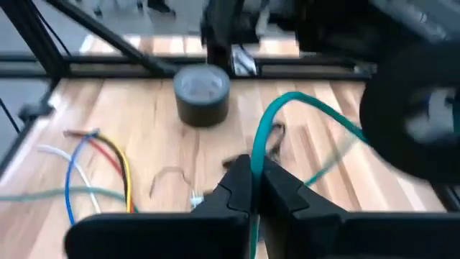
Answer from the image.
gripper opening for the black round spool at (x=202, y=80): 3.8 in
